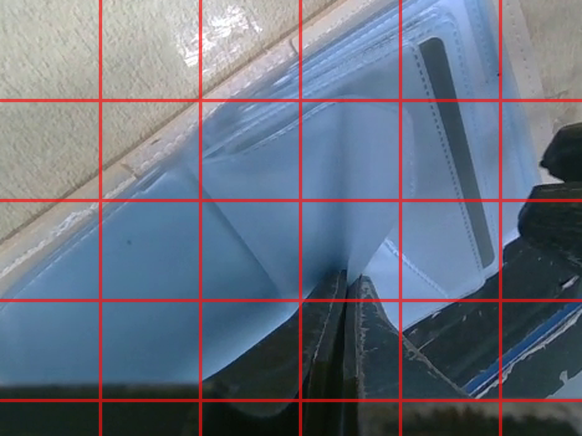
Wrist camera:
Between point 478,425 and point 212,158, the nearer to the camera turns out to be point 478,425.
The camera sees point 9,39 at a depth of 101 millimeters.
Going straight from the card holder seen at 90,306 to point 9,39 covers 59 millimeters.
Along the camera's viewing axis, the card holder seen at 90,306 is 130 millimeters out.
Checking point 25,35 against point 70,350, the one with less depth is point 25,35.
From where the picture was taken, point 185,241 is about 130 millimeters away.
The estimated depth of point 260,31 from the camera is 116 millimeters.
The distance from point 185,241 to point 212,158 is 21 millimeters.
